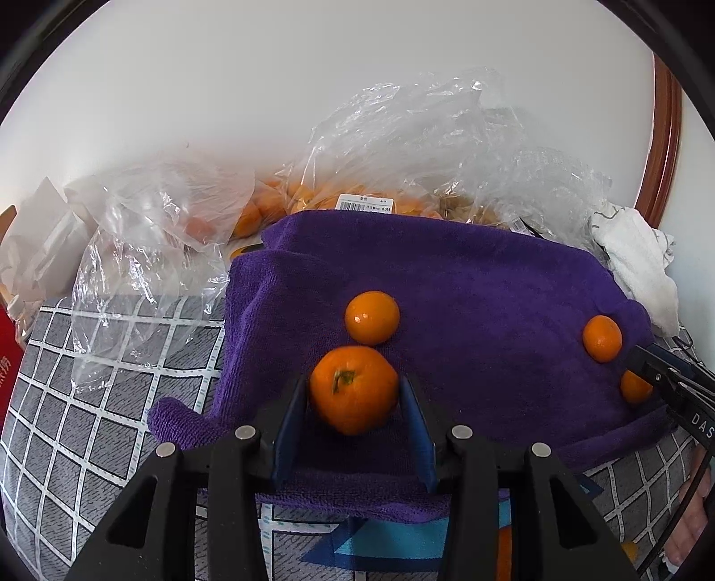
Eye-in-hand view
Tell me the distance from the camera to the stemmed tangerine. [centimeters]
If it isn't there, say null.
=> 10.2 centimeters
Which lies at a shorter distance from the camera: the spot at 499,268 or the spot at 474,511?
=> the spot at 474,511
